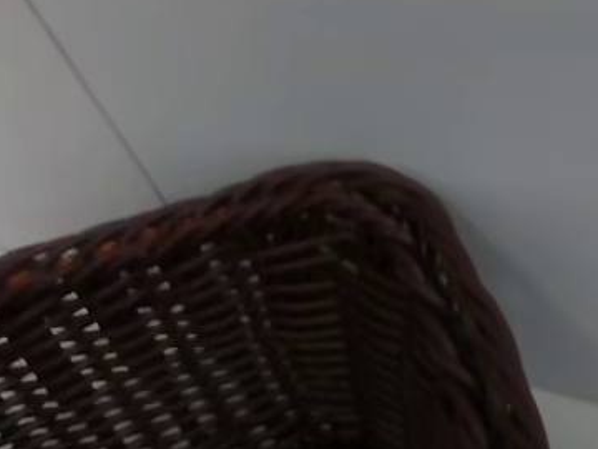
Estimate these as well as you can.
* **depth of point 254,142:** 264 millimetres
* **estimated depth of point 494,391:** 201 millimetres
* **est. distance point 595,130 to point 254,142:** 94 millimetres
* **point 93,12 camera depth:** 251 millimetres
